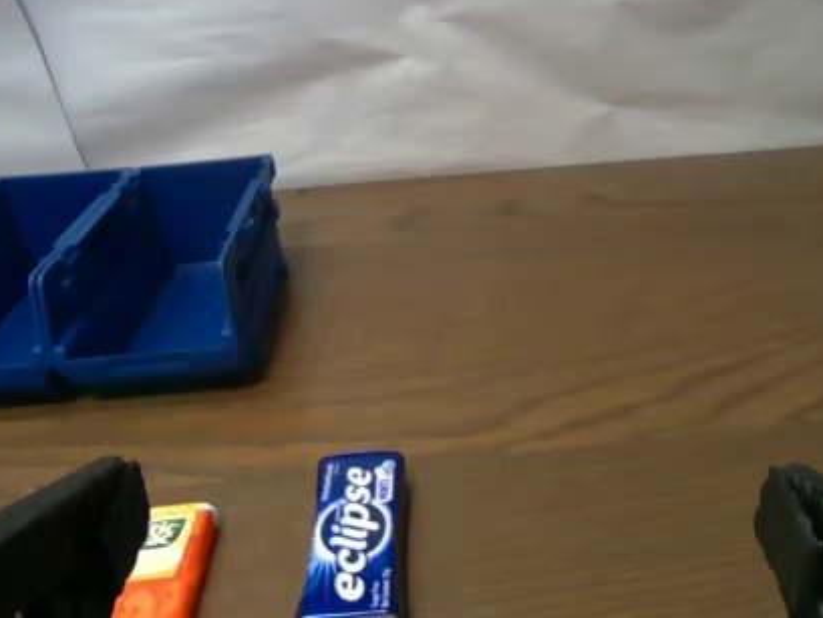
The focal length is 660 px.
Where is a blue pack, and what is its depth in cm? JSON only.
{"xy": [363, 510], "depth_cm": 26.1}
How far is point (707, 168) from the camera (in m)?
0.616
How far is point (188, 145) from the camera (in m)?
0.582
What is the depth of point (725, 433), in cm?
32.7
